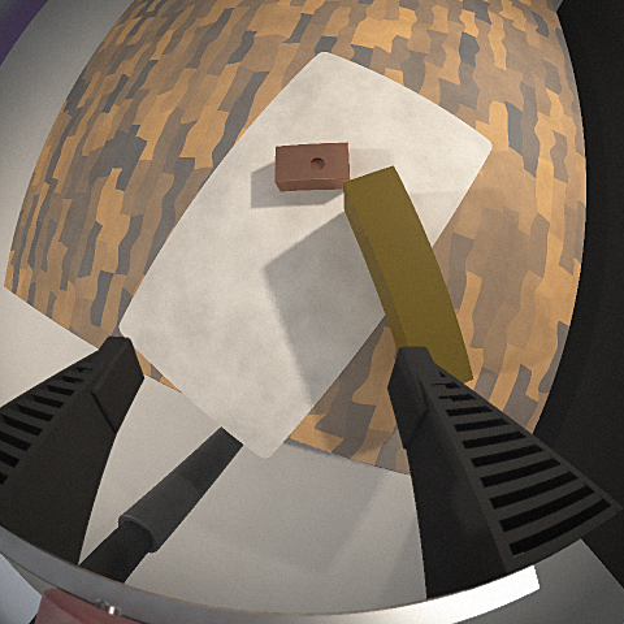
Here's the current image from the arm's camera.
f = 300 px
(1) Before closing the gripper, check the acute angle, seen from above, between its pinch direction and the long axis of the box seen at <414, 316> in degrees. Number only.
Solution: 68
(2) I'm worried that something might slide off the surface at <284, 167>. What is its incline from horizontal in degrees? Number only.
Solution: 0
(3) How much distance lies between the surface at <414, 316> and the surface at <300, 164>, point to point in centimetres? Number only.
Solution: 20
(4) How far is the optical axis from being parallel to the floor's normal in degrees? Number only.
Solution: 6
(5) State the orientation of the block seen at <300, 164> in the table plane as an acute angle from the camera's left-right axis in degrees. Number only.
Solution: 1
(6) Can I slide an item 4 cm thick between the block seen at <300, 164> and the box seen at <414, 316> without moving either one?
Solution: no
